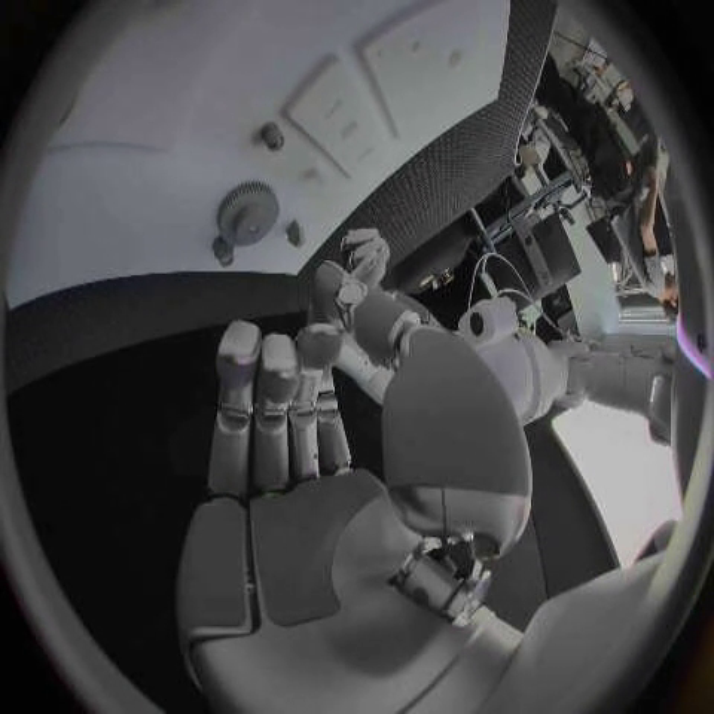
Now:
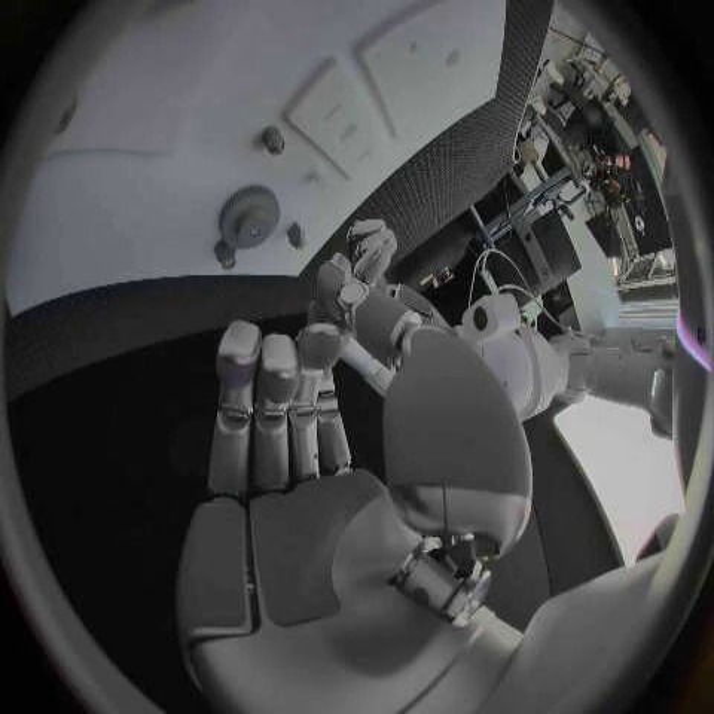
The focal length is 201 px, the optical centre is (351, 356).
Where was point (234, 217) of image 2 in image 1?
[232, 214]
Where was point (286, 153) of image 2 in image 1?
[285, 150]
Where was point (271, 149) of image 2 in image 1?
[270, 145]
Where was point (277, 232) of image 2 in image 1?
[276, 230]
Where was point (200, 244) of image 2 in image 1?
[197, 240]
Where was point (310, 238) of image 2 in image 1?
[309, 236]
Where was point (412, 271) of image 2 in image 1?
[412, 271]
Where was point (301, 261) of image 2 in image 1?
[300, 259]
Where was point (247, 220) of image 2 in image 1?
[246, 217]
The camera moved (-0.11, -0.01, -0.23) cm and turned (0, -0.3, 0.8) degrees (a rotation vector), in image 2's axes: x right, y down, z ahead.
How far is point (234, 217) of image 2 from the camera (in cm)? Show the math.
Match in image 1: (232, 214)
Lens distortion: too large to triangulate
Depth by eye: about 14.3 cm
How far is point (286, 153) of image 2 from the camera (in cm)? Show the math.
Match in image 1: (285, 150)
Lens distortion: too large to triangulate
Depth by eye: about 13.1 cm
